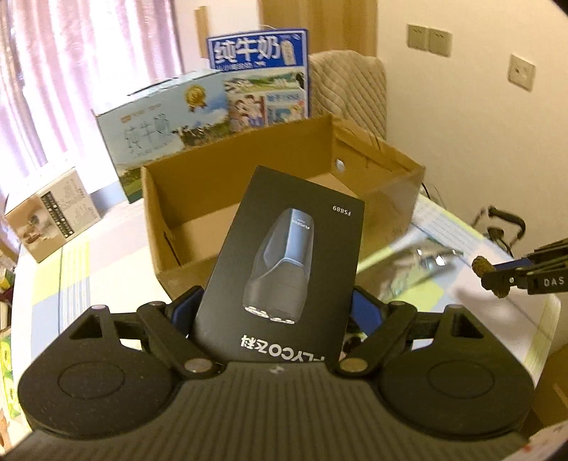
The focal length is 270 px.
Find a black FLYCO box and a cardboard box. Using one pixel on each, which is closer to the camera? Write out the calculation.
Black FLYCO box: at (277, 301), depth ≈ 12.5 cm
Cardboard box: at (176, 114), depth ≈ 46.1 cm
Depths: 12.5 < 46.1
Closer: black FLYCO box
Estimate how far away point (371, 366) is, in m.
0.059
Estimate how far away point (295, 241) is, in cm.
13.9
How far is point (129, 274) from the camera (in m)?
0.361
